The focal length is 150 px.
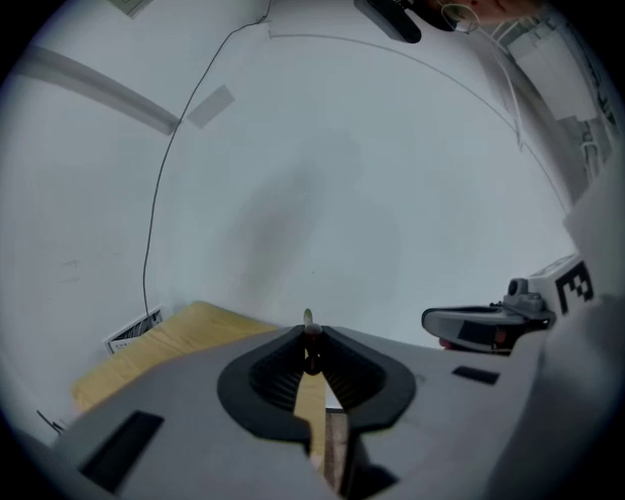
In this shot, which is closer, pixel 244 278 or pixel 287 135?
pixel 287 135

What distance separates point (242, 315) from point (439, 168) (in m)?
1.038

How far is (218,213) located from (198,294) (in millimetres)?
398

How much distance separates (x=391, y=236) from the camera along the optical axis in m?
0.522

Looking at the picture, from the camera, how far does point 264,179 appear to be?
19.92 inches

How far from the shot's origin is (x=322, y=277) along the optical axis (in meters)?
0.561

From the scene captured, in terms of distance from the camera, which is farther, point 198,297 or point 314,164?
point 198,297

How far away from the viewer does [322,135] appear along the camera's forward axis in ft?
1.545

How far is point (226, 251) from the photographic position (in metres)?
0.560

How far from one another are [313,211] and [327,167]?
165 mm

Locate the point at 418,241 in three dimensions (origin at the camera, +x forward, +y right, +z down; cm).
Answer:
(51.9, 40.8, -3.2)

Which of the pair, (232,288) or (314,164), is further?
(232,288)

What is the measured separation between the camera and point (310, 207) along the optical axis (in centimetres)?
51.9

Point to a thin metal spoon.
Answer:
[308,317]

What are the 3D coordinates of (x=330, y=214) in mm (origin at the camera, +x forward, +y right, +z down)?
(520, 63, -123)

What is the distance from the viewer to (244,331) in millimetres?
518

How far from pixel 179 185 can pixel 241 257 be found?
1.397 feet

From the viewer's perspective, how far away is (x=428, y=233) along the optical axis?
51.2cm
